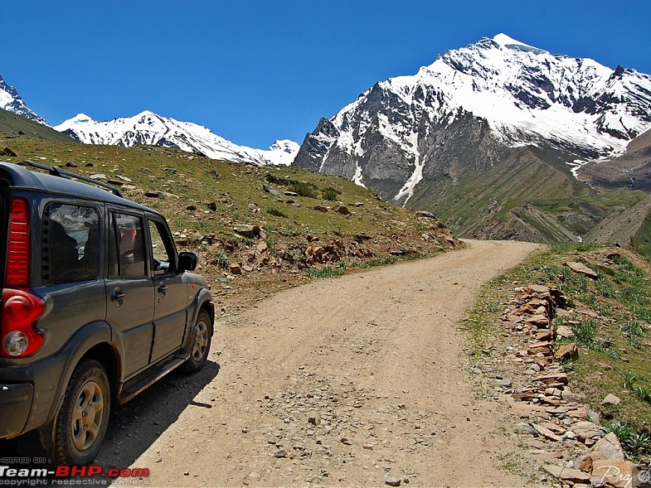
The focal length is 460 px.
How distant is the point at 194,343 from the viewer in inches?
276

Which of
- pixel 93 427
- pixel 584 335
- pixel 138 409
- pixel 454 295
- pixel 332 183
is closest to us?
pixel 93 427

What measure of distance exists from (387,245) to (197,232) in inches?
410

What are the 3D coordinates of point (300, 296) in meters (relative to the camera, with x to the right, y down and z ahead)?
(-0.73, 1.53, 13.55)

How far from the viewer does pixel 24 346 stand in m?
3.60

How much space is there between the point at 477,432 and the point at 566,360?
3.60 meters

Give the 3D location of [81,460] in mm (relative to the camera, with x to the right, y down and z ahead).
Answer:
(-2219, 1970, 4221)

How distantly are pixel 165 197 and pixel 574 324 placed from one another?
1669 cm

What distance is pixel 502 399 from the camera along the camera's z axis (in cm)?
673

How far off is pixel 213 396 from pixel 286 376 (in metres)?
1.26

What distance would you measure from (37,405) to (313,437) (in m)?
2.86

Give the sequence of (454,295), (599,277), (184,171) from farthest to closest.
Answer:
(184,171) > (599,277) > (454,295)

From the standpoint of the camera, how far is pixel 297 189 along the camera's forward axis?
3123 cm

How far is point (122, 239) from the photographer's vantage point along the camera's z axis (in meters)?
5.16

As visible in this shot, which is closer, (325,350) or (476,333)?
(325,350)

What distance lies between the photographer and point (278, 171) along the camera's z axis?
135ft

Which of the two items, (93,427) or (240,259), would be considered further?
(240,259)

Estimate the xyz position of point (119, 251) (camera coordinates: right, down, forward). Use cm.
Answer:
(-224, 8, 502)

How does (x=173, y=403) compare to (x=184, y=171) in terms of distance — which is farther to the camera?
(x=184, y=171)

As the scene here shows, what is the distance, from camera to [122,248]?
5111 millimetres

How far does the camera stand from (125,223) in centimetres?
531

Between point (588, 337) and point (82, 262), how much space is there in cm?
998

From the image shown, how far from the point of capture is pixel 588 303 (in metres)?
14.4
